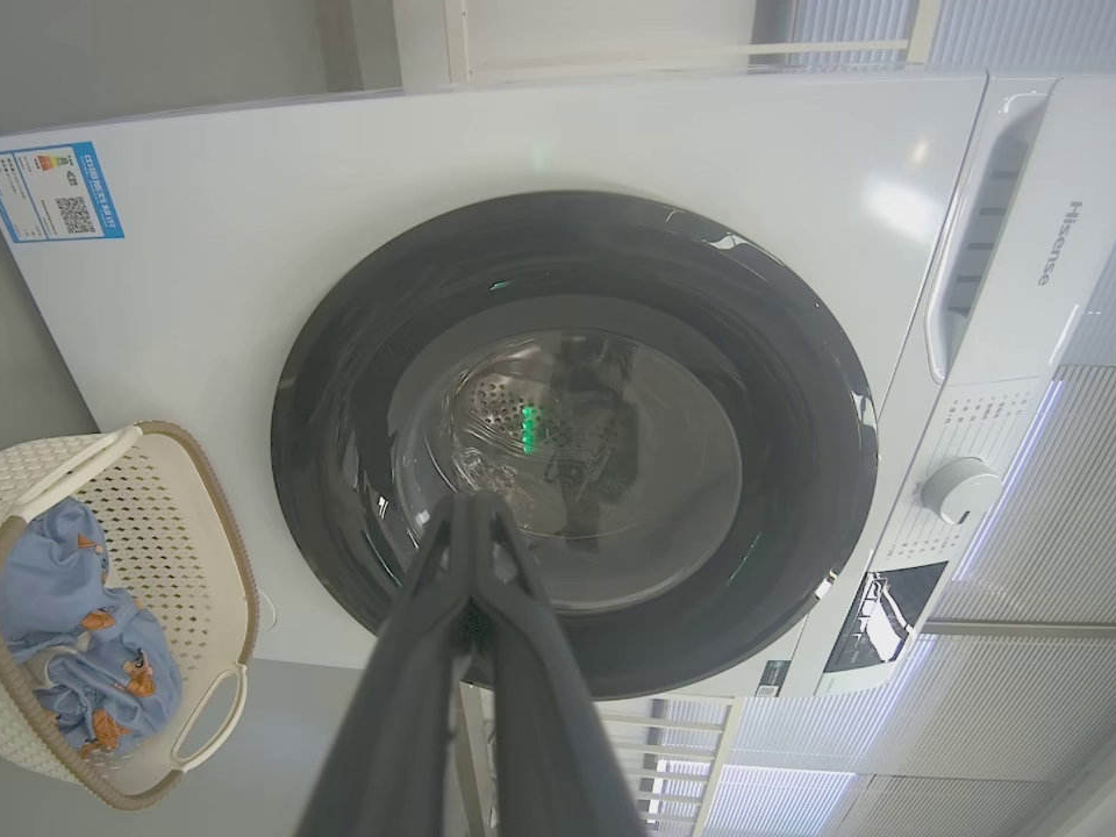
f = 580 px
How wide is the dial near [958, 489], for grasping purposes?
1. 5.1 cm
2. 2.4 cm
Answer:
1
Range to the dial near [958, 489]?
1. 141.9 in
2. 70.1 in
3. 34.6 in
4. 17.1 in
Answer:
4
